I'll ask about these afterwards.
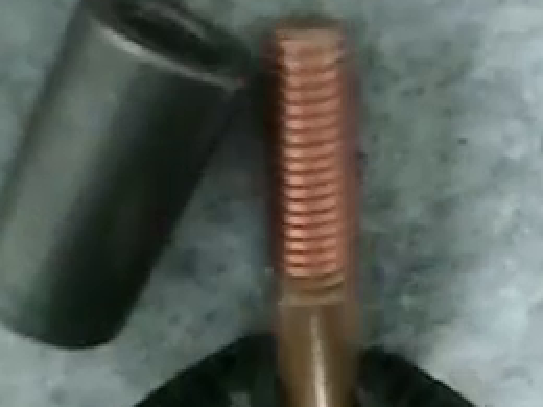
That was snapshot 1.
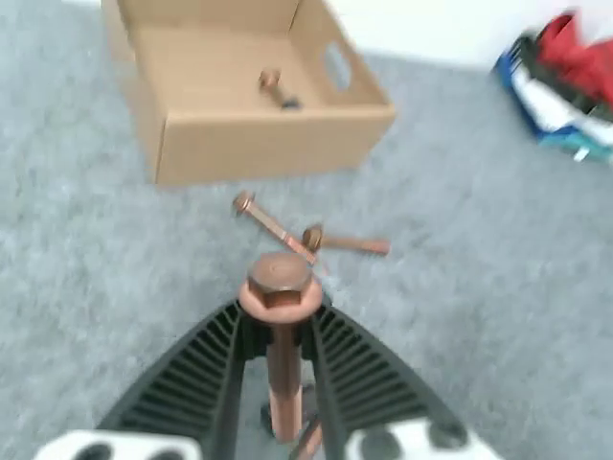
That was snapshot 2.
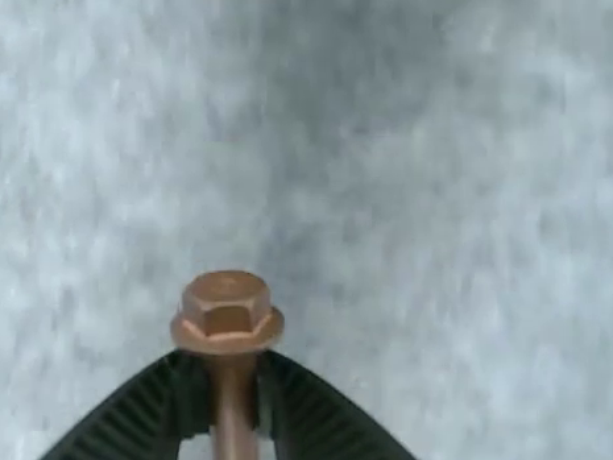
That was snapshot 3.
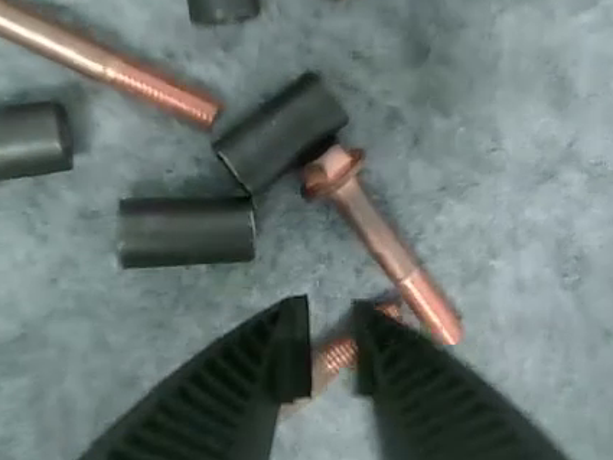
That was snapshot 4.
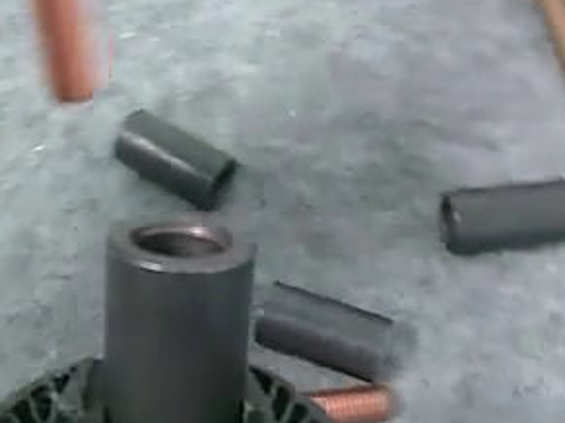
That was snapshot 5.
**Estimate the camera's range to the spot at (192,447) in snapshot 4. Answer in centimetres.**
9.3 cm.

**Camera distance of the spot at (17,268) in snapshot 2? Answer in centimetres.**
It's roughly 24.6 cm from the lens.

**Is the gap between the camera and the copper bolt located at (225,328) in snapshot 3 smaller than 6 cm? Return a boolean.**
false

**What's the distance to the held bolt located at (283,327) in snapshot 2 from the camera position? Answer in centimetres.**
About 11.3 cm from the camera.

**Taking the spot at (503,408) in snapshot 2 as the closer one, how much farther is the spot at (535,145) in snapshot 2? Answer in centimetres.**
23.7 cm farther.

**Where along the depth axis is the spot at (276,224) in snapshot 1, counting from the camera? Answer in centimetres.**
11.6 cm, roughly.

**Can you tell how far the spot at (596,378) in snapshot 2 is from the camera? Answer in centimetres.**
It's 37.6 cm away.

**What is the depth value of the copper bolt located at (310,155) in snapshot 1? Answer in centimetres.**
Its depth is about 11.3 cm.

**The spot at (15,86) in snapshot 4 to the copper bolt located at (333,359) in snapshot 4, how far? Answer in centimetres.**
The distance is about 11.3 cm.

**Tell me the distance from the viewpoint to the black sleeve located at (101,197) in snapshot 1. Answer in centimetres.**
Close to 11.3 cm.

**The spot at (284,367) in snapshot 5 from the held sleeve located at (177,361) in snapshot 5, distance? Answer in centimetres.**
It comes to 12.7 cm.

